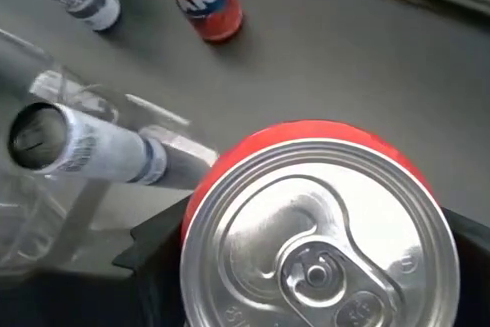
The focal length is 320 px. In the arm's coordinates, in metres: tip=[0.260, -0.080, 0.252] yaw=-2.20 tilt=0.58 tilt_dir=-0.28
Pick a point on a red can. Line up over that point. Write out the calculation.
Red can: at (316, 229)
Going straight down, the gripper lands at: (306, 203)
Gap right in the image ≈ 0.007 m
Gap up in the image ≈ -0.006 m
Image right, in the arm's axes = (cos(yaw), sin(yaw)) = (cos(-2.20), sin(-2.20)) = (-0.589, -0.808)
Image up, in the arm's axes = (-sin(yaw), cos(yaw)) = (0.808, -0.589)
Move = gap right * image right + gap up * image up = 0.007 * (-0.589, -0.808) + (-0.006) * (0.808, -0.589) = (-0.009, -0.002) m
New position = tip + move = (0.260, -0.080) + (-0.009, -0.002) = (0.251, -0.082) m
Length of the move = sqrt((-0.009)^2 + (-0.002)^2) = 0.009 m
Lined up already (within 0.02 m)? 0.009 < 0.02, so yes
